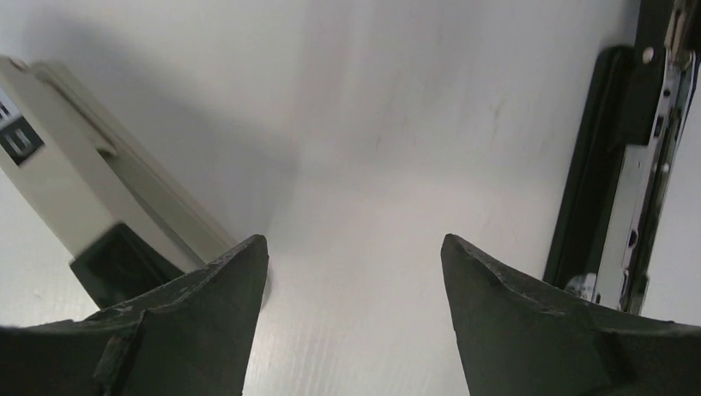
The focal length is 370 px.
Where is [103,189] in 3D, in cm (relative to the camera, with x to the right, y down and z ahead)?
(-9.2, -0.3, 13.8)

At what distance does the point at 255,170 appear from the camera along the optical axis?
0.611 ft

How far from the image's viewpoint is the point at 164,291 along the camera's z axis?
0.294 feet

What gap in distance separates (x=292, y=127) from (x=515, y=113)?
116 millimetres

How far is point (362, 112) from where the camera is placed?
185 mm

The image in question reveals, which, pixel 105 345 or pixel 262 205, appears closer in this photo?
pixel 105 345

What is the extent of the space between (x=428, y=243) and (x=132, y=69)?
0.17m

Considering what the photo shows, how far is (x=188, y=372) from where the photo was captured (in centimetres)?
7.9

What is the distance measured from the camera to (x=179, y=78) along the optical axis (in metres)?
0.17

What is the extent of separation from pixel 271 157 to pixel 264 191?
0.02m

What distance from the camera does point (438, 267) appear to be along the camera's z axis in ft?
0.67

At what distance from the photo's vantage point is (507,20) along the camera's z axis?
182mm

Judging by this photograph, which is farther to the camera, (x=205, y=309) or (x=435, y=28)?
(x=435, y=28)

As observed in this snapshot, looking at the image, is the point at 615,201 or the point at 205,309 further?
the point at 615,201

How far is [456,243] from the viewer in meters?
0.13

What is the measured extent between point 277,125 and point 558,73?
0.15 m

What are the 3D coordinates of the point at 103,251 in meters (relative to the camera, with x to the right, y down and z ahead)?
(-0.088, 0.019, 0.132)

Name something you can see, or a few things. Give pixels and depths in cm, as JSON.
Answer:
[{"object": "cream stapler", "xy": [77, 208], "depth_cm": 13.4}, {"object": "black stapler", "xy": [626, 183], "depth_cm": 18.2}]
